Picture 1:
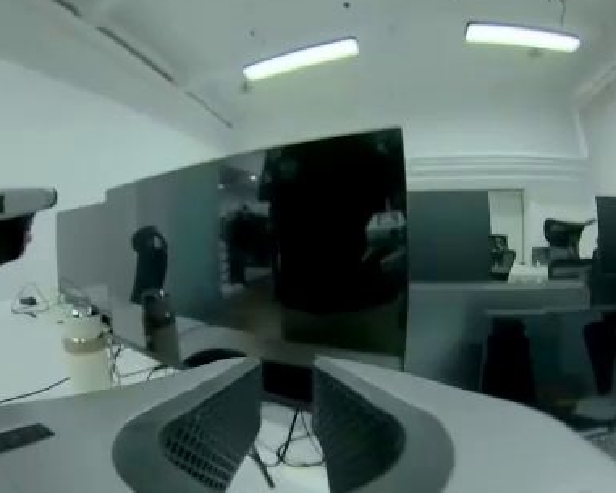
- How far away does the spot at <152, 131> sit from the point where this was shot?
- Approx. 242.5 cm.
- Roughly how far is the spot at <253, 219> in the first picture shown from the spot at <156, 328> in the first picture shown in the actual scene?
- Approx. 31.4 cm.
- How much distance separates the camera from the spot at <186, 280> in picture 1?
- Approx. 37.3 cm.
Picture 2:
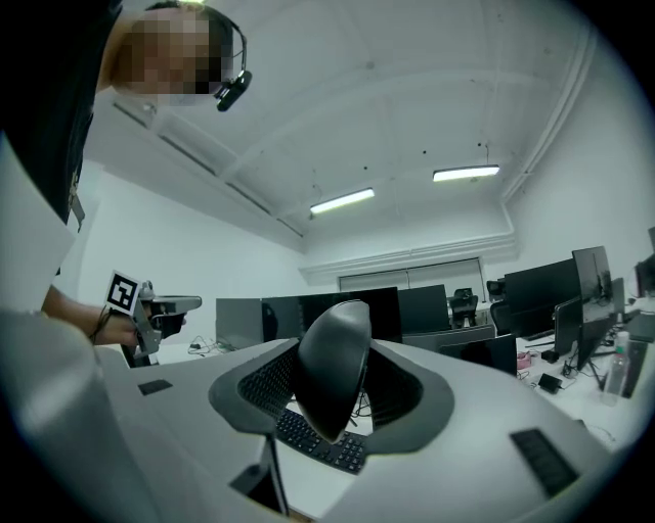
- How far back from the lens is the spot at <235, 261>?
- Approx. 252.6 cm.
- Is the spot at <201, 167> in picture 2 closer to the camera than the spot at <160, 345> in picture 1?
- No.
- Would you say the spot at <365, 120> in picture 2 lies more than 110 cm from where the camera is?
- Yes.
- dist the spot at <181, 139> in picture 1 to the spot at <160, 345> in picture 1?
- Approx. 327.2 cm.
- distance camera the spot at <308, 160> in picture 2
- Approx. 239.2 cm.
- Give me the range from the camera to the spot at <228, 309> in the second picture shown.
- Approx. 99.1 cm.
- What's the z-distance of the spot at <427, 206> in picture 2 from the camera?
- Approx. 321.6 cm.
